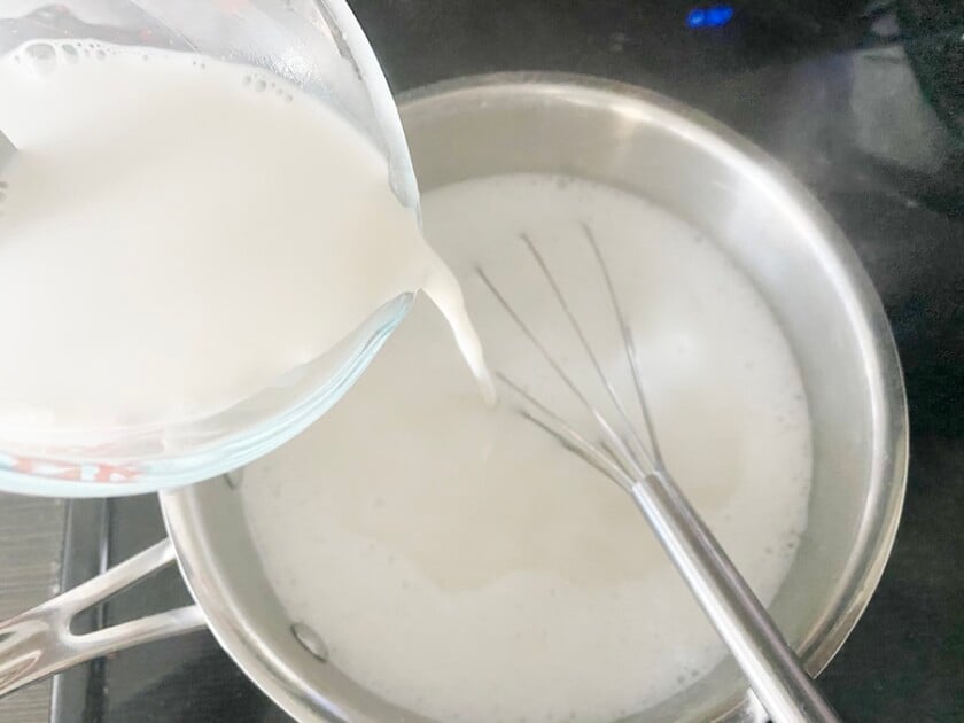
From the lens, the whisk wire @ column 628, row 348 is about 44.0 cm away.
